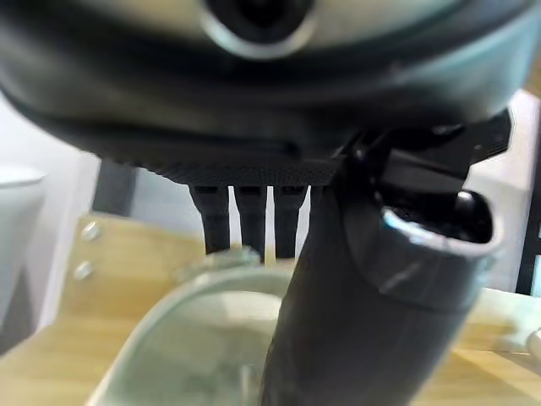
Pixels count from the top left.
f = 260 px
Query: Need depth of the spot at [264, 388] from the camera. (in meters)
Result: Around 0.091m
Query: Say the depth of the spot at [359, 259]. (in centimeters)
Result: Around 6.0cm
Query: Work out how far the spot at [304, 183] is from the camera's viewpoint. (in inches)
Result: Around 3.3in
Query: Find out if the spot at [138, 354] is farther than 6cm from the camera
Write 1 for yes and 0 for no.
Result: 1
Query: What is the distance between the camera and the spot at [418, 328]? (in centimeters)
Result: Around 6.3cm
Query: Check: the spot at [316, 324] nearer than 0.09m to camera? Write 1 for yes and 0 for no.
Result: 1
